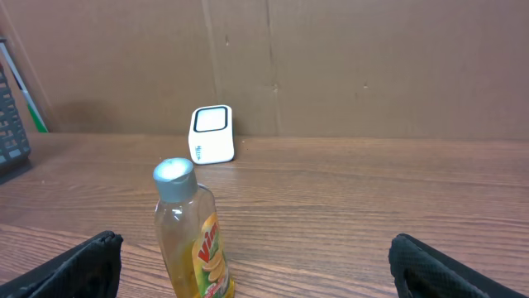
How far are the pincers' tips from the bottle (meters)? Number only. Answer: 0.134
